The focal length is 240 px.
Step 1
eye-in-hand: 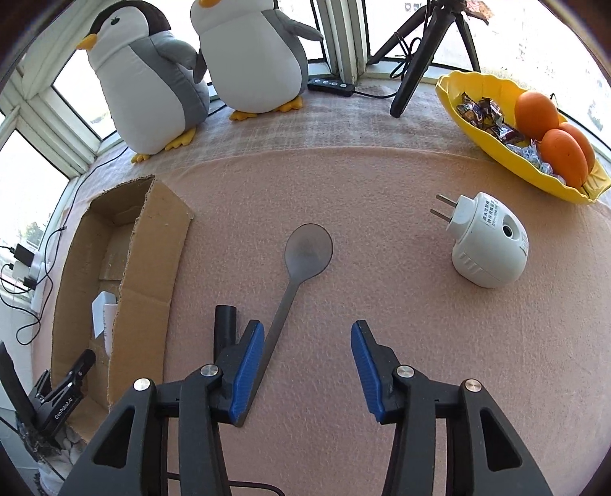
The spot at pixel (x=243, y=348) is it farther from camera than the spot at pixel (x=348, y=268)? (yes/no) no
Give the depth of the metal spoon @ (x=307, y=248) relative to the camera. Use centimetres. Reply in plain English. The metal spoon @ (x=307, y=248) sits about 17.6cm away.
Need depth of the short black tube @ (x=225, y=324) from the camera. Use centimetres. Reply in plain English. 16.0cm from the camera.
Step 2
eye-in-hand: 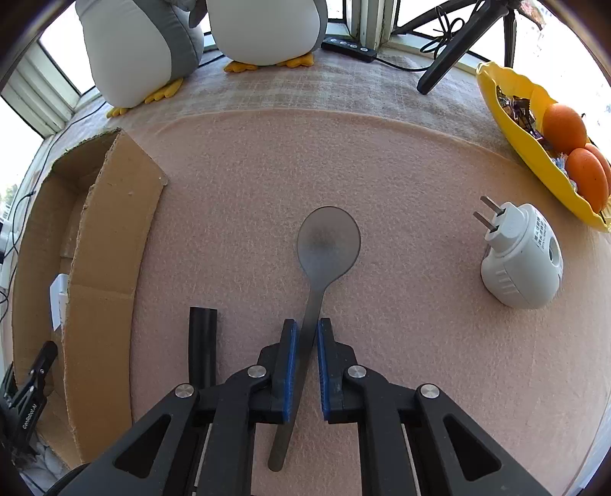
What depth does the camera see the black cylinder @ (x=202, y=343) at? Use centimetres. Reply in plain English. About 11.6cm.
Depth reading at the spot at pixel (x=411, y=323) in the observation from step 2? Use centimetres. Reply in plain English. I'd estimate 12.3cm.
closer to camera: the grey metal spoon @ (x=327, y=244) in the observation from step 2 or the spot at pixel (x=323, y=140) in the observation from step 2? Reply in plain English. The grey metal spoon @ (x=327, y=244) in the observation from step 2 is closer to the camera.
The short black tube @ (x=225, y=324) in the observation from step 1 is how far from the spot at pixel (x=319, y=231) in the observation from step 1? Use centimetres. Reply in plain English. Roughly 10.1cm.
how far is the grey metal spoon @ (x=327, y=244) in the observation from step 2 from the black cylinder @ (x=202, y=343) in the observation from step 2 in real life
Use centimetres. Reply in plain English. 8.9cm
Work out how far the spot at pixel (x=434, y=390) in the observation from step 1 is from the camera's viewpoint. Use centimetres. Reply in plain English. 6.5cm or so.
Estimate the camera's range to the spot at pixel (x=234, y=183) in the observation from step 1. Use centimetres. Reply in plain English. 22.5cm.
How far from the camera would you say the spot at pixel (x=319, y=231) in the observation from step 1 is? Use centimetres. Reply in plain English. Roughly 18.4cm from the viewpoint.
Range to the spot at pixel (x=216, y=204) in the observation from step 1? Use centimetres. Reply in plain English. It's roughly 22.0cm from the lens.
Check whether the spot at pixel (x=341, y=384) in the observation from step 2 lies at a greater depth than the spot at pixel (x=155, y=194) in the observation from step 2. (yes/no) no
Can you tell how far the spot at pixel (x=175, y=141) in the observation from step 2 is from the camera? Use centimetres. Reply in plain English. 17.1cm.
